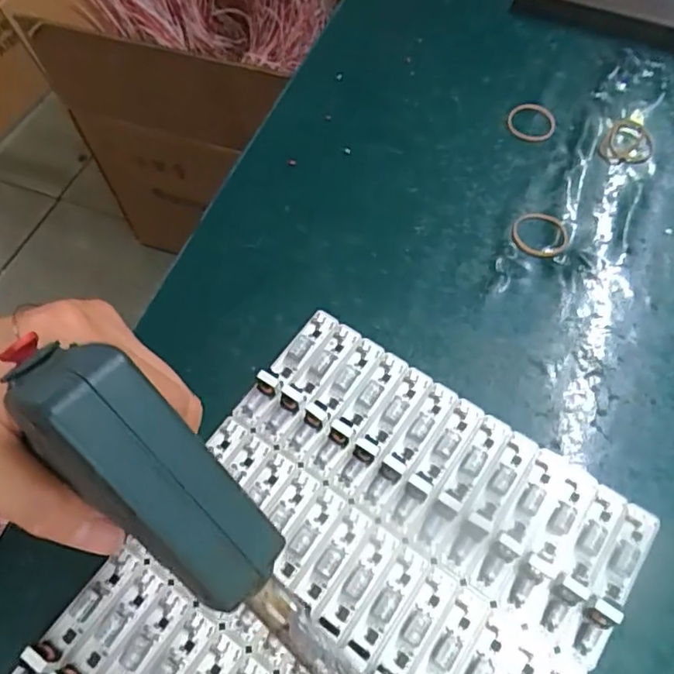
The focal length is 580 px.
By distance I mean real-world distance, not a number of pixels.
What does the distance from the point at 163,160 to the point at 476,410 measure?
79.9 cm

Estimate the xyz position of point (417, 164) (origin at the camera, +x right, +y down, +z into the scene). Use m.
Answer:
(0.051, -0.108, 0.364)

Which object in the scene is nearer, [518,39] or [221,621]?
[221,621]

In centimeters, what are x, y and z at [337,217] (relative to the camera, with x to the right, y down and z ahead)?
(0.0, -7.3, 35.2)

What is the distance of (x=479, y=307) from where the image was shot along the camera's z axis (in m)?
0.32

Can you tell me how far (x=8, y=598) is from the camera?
260mm

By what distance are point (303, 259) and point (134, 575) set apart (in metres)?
0.19

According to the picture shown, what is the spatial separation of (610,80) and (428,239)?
183 mm

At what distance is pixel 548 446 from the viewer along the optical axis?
281 mm

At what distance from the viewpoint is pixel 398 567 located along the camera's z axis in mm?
258

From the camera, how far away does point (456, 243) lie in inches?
13.32

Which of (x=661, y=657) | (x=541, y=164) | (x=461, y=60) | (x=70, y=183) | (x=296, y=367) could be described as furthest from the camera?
(x=70, y=183)

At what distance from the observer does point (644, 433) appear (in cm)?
28.2

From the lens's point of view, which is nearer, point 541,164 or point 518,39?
point 541,164

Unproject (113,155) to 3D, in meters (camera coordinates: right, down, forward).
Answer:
(-0.387, -0.315, 1.002)

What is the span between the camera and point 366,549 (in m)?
0.26

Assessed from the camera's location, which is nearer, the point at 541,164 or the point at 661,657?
the point at 661,657

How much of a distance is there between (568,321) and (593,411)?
5.1cm

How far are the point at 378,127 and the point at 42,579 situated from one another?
0.32 meters

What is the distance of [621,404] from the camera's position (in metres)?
0.29

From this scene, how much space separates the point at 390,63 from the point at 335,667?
37.5 centimetres

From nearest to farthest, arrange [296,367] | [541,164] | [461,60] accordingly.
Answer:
[296,367] → [541,164] → [461,60]

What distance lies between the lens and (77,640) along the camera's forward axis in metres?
0.25
